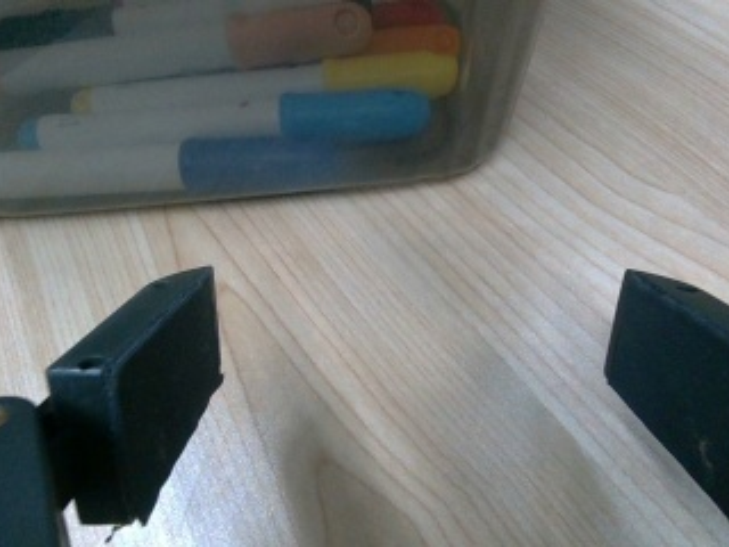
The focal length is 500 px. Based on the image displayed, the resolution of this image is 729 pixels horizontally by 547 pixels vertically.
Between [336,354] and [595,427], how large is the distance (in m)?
0.065

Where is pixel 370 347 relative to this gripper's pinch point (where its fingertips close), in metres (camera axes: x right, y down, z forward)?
(-0.007, 0.013, 0.019)

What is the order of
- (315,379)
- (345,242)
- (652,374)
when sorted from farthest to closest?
(345,242) > (315,379) > (652,374)

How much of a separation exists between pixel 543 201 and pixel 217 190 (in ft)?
0.335

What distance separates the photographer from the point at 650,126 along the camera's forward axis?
169 mm

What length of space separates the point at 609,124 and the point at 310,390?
0.444ft

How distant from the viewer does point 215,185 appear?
15.5 centimetres

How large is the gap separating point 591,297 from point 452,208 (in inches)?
1.90

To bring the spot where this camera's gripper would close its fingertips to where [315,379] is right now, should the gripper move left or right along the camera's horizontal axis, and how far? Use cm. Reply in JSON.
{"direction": "left", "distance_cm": 2.1}

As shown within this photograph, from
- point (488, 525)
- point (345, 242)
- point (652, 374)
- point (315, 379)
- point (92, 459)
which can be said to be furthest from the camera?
point (345, 242)

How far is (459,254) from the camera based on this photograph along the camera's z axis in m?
0.145

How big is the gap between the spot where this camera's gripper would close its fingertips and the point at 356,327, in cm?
2.6

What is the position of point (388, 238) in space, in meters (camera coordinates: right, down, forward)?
(0.007, -0.011, 0.150)

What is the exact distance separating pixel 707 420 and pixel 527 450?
0.047m

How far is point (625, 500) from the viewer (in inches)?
4.18

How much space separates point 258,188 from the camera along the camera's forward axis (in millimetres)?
157

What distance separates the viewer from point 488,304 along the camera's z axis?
0.135 metres

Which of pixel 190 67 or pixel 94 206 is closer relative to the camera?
pixel 190 67

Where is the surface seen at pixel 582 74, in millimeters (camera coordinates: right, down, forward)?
(83, -76, 187)

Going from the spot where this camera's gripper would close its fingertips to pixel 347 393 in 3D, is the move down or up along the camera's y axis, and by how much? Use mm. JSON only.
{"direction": "down", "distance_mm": 24}

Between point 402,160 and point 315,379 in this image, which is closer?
point 315,379

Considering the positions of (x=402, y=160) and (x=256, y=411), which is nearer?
(x=256, y=411)

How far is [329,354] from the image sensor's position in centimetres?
13.1

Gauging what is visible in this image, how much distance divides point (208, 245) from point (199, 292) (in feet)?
0.250

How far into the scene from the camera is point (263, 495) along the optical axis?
112 millimetres

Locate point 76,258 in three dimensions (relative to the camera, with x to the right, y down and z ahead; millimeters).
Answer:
(-93, -5, 159)

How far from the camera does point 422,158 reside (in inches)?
5.96
